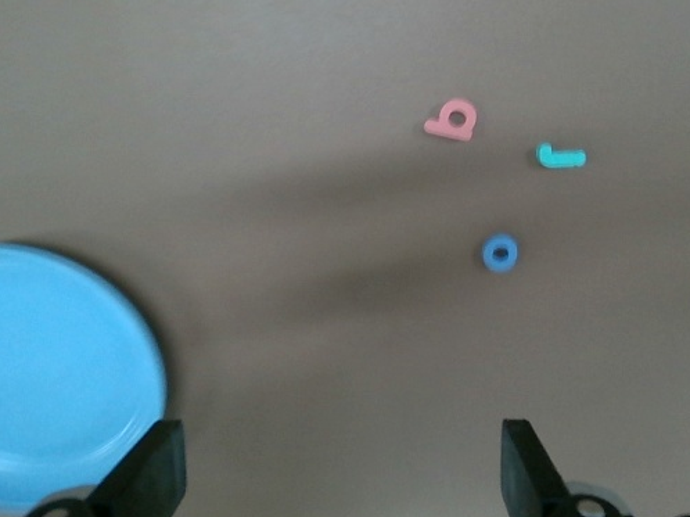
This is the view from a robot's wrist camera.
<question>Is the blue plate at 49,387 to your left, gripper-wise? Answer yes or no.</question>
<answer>Yes</answer>
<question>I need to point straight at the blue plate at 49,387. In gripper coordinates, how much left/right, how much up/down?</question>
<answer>Left 22.1 centimetres, down 6.8 centimetres</answer>
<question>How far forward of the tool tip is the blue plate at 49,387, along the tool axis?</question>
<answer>Approx. 20.3 centimetres</answer>
